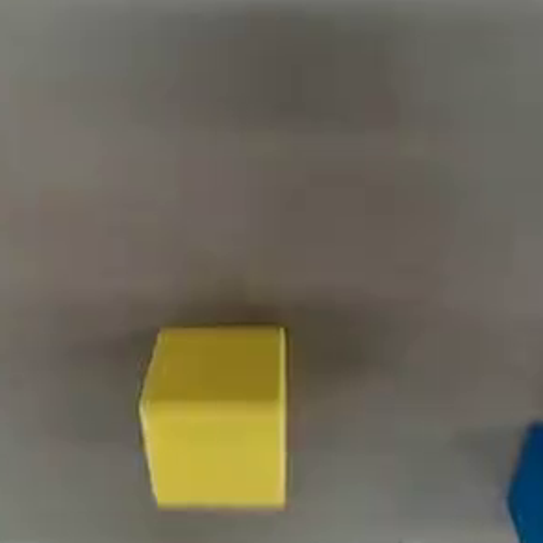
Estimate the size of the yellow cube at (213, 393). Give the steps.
Real span ≈ 6.8 cm
Edge pixels: (213, 327), (213, 508)
Span in the image = 508 − 327 = 181 px
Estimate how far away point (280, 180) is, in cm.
24.8
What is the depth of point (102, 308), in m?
0.279
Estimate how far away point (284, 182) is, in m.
0.249
